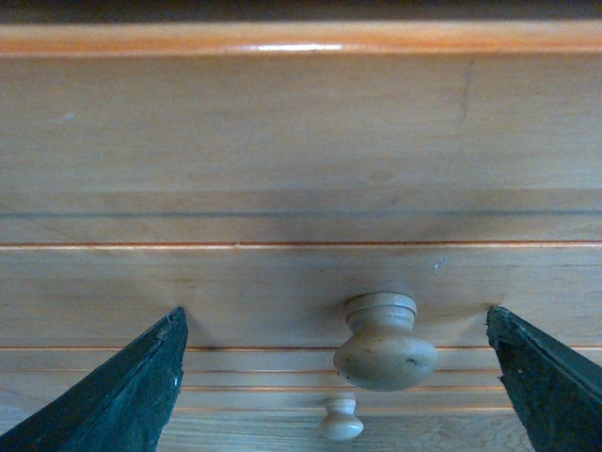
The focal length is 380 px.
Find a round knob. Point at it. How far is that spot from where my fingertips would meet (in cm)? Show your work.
Where the fingertips would meet: at (330, 314), depth ≈ 10.0 cm
Round knob: at (383, 357), depth ≈ 8.2 cm
Ahead = object depth - fingertip depth = 8.2 - 10.0 = -1.8 cm
Right of the fingertips ≈ 1.0 cm
Down from the fingertips ≈ 0.5 cm
Total distance = sqrt(ahead^2 + right^2 + down^2) = sqrt((-1.8)^2 + 1.0^2 + 0.5^2) = 2.1 cm
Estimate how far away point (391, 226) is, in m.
0.069
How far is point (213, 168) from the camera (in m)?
0.058
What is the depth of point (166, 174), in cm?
6.0
